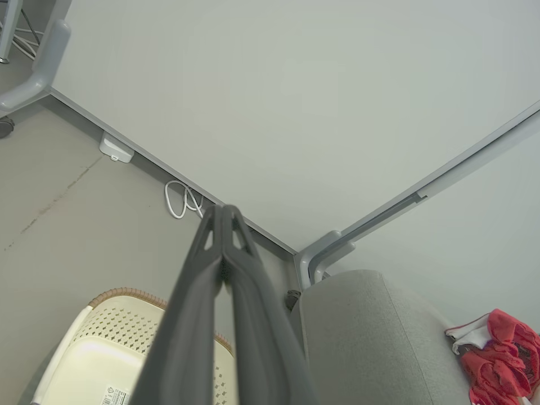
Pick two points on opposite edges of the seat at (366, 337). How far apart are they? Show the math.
Physical span ≈ 30.6 cm
Opposite edges: (302, 337), (449, 337)
Apparent span = 449 - 302 = 147 px
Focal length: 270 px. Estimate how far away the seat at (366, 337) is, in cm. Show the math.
Distance from the camera = focal length × physical span / apparent span = 270 × 30.6 / 147 = 56.2 cm
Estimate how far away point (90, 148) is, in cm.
75.5
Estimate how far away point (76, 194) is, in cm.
63.7
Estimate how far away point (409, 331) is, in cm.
52.1
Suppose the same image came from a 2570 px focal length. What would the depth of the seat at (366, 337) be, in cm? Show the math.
Distance from the camera = focal length × physical span / apparent span = 2570 × 30.6 / 147 = 535.0 cm
